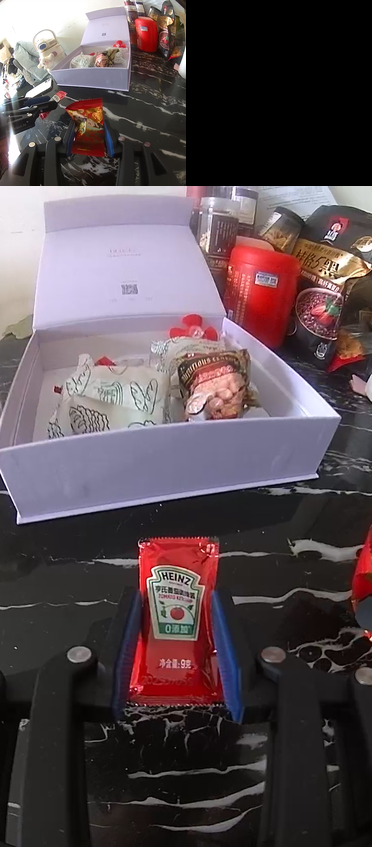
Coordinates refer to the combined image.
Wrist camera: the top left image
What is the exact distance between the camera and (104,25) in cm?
34.2

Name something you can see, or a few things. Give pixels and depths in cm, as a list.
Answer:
- red snack packet (88, 129): 9.6 cm

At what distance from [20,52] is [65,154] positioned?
96.8 centimetres

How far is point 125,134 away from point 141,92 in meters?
0.10

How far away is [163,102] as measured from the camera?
0.477ft

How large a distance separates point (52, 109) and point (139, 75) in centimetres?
23.1

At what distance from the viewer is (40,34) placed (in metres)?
0.83

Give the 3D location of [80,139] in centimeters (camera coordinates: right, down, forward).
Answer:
(-1.4, 5.4, 9.3)

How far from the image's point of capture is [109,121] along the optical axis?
154 mm

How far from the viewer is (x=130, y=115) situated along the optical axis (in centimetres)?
15.1

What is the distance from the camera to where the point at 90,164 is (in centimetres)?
10.6

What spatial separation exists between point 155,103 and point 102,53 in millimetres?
170

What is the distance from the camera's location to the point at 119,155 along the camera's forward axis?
0.195ft

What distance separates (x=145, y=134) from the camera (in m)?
0.12

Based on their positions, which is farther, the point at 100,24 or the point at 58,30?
the point at 58,30

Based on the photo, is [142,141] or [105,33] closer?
[142,141]

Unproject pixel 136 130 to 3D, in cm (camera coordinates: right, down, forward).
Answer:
(7.5, 6.3, 12.7)

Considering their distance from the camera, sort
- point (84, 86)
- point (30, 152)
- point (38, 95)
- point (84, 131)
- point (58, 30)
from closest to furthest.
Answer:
point (30, 152), point (84, 131), point (84, 86), point (38, 95), point (58, 30)
